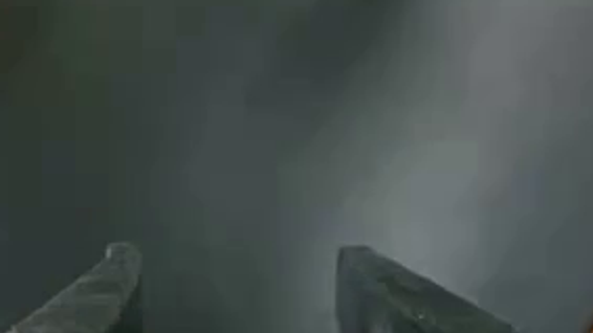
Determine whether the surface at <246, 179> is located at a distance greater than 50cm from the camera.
No
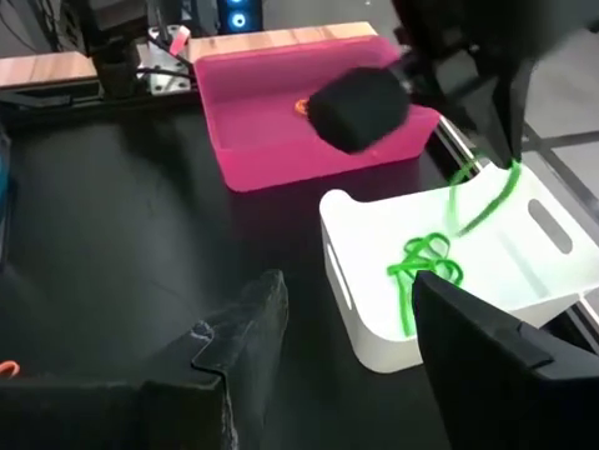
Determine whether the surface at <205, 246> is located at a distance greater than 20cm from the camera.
Yes
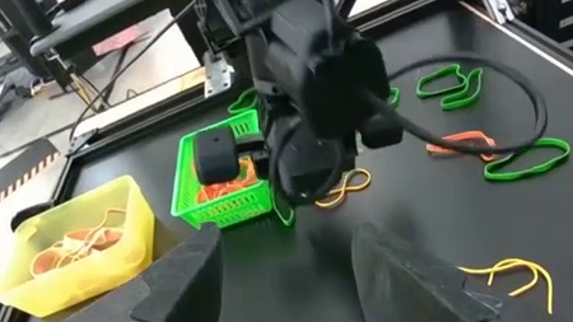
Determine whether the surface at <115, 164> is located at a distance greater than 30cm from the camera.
Yes
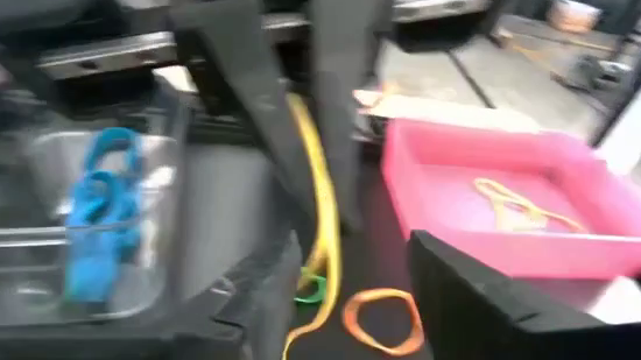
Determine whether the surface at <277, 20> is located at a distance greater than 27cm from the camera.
No
